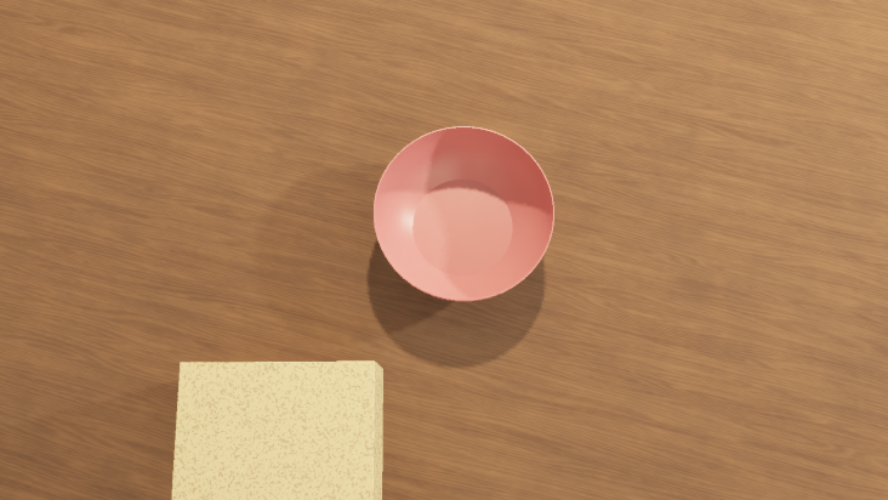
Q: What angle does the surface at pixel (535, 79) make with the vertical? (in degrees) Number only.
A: 90
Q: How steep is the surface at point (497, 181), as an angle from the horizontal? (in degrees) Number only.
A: 39
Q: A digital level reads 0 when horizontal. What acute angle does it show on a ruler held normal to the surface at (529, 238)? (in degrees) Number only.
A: 43
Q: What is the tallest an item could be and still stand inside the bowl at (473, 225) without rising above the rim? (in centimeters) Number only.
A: 5
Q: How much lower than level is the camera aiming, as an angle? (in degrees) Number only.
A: 76
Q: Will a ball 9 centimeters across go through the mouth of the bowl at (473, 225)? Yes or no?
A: yes
